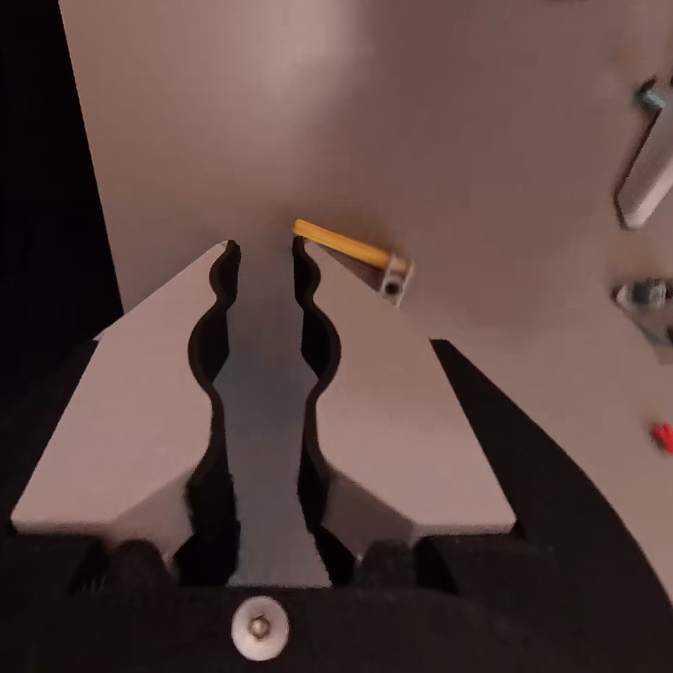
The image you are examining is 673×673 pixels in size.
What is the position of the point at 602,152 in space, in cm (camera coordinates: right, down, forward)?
(8.8, -6.4, 17.7)

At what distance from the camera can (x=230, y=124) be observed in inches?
5.80

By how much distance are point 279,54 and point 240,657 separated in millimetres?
158

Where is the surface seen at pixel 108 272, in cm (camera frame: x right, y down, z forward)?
(-14.4, -4.1, 28.3)

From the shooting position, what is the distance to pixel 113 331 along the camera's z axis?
0.090m

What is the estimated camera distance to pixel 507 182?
0.558ft

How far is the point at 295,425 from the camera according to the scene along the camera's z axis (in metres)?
0.160

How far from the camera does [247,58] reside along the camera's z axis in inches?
5.77

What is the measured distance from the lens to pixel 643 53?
0.177 m

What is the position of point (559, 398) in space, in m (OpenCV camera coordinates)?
(0.072, 0.019, 0.180)

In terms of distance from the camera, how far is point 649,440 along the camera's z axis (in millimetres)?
188

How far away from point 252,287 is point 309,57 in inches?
3.05

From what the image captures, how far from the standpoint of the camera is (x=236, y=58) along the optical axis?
146mm

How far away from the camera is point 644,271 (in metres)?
0.184
